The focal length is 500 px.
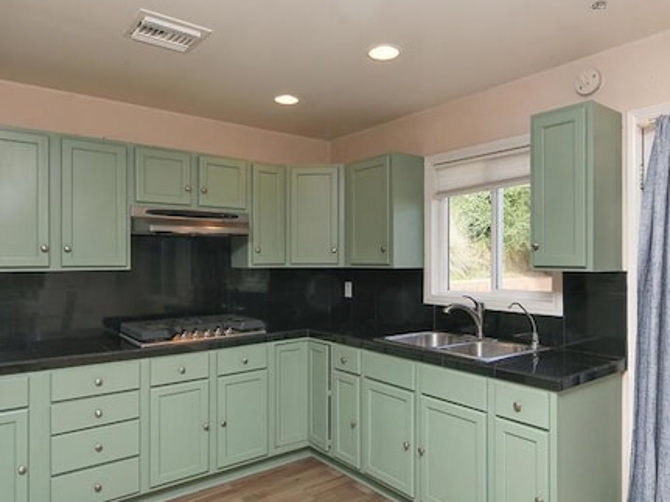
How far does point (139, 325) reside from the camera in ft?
10.8

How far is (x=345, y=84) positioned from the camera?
3096mm

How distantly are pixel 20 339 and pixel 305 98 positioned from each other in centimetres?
230

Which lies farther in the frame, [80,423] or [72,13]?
[80,423]

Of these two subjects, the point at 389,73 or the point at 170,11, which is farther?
the point at 389,73

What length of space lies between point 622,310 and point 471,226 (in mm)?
1160

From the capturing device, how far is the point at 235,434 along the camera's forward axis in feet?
10.7

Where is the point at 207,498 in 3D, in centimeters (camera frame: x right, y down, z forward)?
(-77, 151, 306)

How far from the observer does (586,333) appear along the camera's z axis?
2.52 metres

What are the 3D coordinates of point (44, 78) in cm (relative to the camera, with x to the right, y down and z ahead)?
(-170, -101, 309)

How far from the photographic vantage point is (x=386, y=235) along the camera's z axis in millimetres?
3434

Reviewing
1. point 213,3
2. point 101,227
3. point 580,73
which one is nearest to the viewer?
point 213,3

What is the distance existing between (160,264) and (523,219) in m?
2.48

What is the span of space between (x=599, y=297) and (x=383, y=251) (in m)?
1.45

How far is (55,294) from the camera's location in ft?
10.6

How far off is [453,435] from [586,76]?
199 centimetres

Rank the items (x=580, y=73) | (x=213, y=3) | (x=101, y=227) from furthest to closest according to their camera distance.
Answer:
(x=101, y=227)
(x=580, y=73)
(x=213, y=3)

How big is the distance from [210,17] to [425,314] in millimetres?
2266

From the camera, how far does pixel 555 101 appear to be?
269 cm

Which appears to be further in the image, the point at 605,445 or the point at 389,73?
the point at 389,73

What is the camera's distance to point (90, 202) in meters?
3.06

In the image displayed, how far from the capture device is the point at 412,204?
11.4 ft

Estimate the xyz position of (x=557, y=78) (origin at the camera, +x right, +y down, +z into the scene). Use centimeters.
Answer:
(124, -96, 268)
